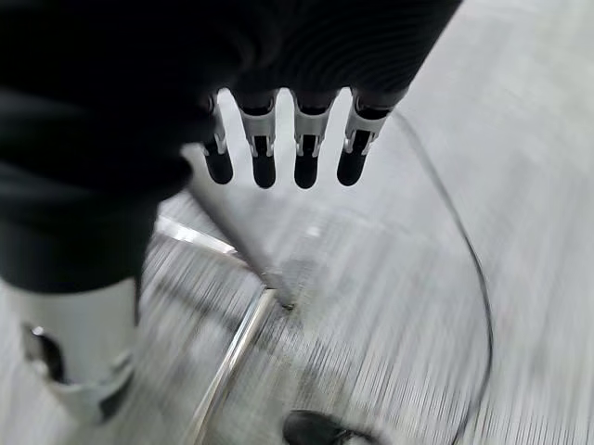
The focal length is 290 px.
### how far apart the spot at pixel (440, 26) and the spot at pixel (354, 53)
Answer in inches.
0.8

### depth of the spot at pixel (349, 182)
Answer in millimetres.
198

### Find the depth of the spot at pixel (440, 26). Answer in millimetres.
71

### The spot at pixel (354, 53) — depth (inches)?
2.9

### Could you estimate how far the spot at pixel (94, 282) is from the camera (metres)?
0.106

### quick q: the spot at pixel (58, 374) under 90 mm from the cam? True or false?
false

